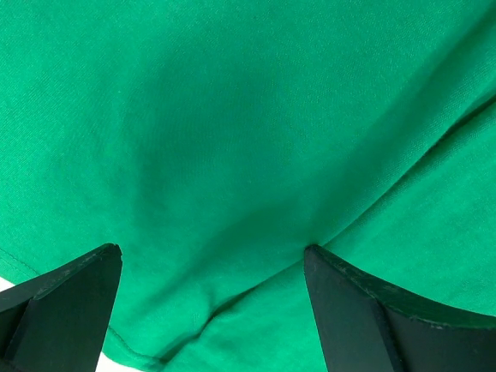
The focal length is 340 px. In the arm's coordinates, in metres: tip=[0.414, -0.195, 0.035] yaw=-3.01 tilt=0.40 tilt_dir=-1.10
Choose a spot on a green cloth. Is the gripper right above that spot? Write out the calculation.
Green cloth: at (215, 137)
Going straight down, the gripper lands at: (216, 228)
Gap right in the image ≈ 0.001 m
Gap up in the image ≈ 0.046 m
Image right, in the arm's axes = (cos(yaw), sin(yaw)) = (cos(-3.01), sin(-3.01)) = (-0.991, -0.131)
Image up, in the arm's axes = (-sin(yaw), cos(yaw)) = (0.131, -0.991)
Move = gap right × image right + gap up × image up = 0.001 × (-0.991, -0.131) + 0.046 × (0.131, -0.991) = (0.005, -0.046) m
Target = tip + move = (0.414, -0.195) + (0.005, -0.046) = (0.419, -0.241) m
Distance to move = √(0.005² + (-0.046)²) = 0.046 m
Lined up (within 0.02 m)? 0.046 ≥ 0.02, so no
